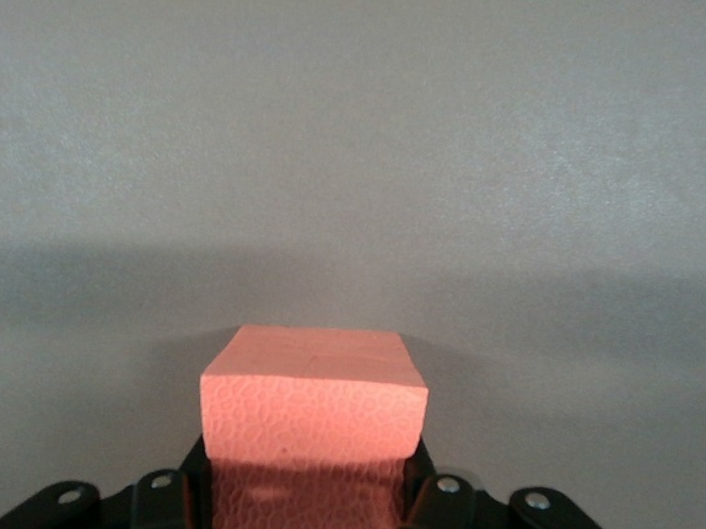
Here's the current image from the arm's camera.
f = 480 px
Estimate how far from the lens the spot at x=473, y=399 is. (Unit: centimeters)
18.5
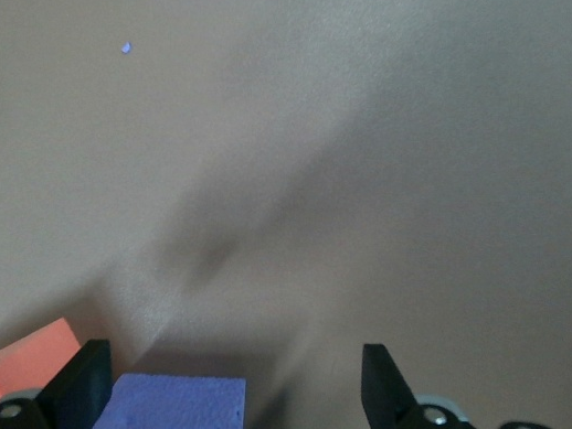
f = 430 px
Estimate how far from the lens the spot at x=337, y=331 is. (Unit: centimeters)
21.1
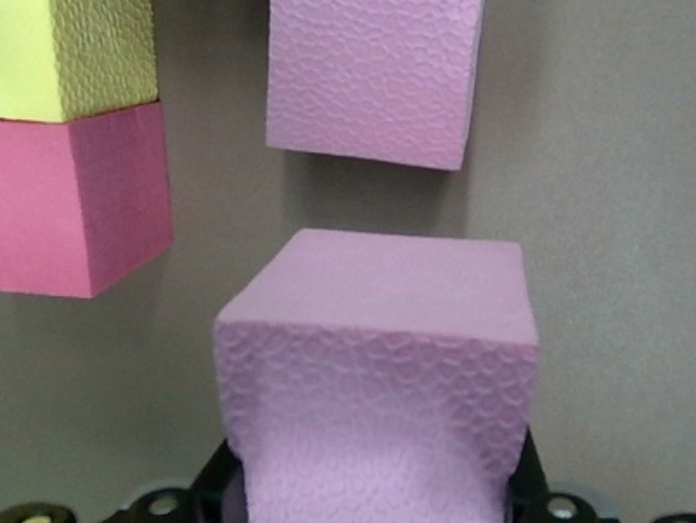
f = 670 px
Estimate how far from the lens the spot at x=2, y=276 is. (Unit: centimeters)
24.1
